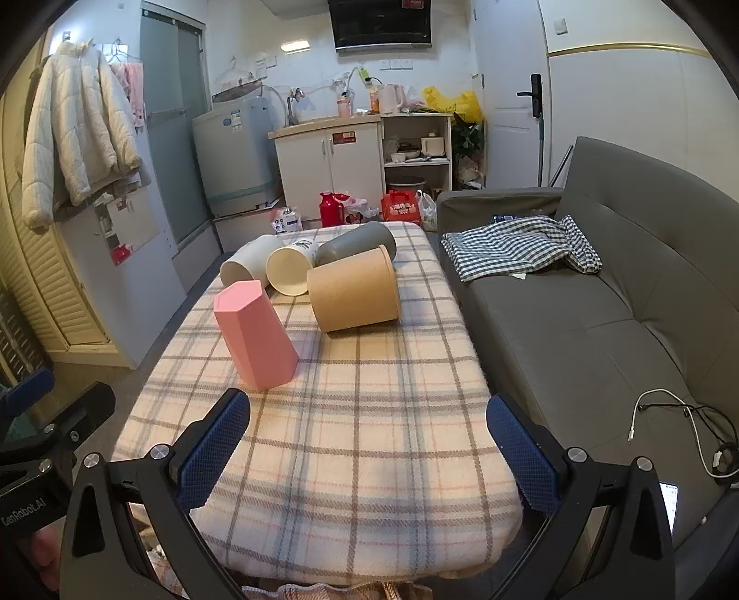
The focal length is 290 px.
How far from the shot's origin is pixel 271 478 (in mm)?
188

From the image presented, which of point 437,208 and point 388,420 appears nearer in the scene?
point 388,420

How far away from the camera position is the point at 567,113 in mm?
802

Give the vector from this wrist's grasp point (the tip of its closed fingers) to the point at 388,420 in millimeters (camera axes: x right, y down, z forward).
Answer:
(15, 56, 99)

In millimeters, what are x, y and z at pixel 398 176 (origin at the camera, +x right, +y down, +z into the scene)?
(211, -989, 1926)

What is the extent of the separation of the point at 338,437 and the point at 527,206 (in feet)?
3.67

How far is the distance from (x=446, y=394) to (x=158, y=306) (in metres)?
1.53

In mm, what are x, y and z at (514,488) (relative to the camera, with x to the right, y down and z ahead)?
(108, 133, 161)

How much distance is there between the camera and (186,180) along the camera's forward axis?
1.47 metres

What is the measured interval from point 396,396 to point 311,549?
0.15 metres

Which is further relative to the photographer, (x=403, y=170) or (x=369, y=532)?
(x=403, y=170)

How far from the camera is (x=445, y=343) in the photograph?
295mm

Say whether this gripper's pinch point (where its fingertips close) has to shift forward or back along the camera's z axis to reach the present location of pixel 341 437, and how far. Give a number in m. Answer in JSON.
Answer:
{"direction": "forward", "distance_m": 0.090}

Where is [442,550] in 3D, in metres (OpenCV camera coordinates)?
(0.048, 0.160, 0.135)

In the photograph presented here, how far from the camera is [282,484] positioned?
0.604 feet

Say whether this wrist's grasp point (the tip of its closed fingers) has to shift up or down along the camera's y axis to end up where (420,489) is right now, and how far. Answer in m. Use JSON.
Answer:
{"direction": "down", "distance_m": 0.094}

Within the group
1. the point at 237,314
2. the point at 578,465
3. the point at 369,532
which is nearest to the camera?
the point at 578,465

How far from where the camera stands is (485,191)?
1.00 metres

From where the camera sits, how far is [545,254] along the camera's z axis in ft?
2.44

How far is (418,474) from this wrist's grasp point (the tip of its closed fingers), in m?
0.11

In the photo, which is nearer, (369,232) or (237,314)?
(237,314)

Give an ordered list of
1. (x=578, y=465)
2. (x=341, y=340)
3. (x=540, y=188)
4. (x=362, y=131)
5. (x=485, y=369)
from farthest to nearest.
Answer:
(x=362, y=131) > (x=540, y=188) > (x=485, y=369) > (x=341, y=340) > (x=578, y=465)

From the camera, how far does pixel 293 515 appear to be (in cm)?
16.3

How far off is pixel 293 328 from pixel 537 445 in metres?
0.31

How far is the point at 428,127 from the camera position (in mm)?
1747

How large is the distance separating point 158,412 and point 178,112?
2050 mm

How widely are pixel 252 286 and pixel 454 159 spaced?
209.6cm
